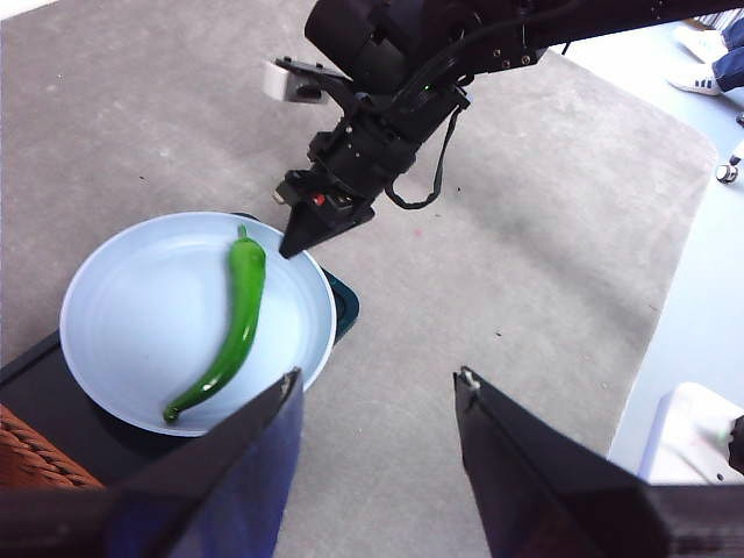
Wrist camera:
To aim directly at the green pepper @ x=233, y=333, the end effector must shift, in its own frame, down.
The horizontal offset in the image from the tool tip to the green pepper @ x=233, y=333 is 115 millimeters left.
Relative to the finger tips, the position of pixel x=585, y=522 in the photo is lower.
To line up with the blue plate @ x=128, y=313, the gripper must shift left.
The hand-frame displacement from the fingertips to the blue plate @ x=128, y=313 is 199 millimeters left, 100 millimeters down and 268 millimeters forward.
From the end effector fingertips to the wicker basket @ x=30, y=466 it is 274 millimeters.
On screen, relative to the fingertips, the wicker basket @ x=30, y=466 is lower.
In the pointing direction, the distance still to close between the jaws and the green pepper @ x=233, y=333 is 257 millimeters.
